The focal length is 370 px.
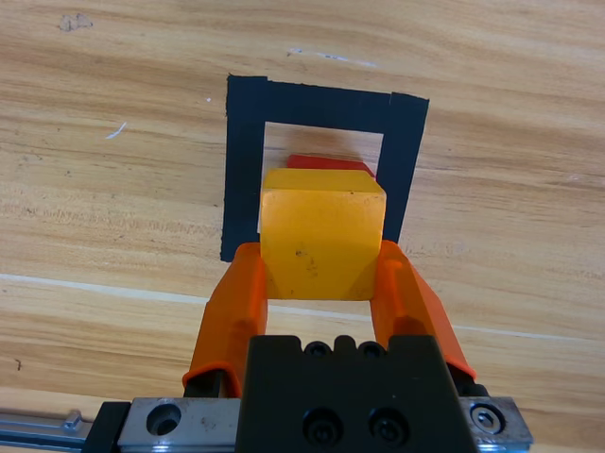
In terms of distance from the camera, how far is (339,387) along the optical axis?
7.1cm

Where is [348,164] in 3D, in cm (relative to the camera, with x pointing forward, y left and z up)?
(19.8, -2.5, 3.7)

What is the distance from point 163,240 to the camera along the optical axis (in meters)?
0.218

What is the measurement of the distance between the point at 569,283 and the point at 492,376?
78 mm

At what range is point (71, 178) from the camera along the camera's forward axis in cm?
20.6

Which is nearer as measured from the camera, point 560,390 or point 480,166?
point 480,166

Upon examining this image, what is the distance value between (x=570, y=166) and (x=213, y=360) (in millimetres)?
209

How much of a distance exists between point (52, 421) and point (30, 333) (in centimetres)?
7.2

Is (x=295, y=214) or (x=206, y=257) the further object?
(x=206, y=257)

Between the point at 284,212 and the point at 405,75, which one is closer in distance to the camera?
the point at 284,212

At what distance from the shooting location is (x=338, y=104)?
18.9 centimetres

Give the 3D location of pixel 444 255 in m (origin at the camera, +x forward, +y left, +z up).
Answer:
(0.217, -0.083, -0.012)

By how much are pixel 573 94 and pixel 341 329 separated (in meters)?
0.180

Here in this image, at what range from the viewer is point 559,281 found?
0.723 ft

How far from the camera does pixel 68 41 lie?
0.182m

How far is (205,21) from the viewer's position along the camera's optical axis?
17.7 cm

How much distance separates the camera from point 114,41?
0.596 feet
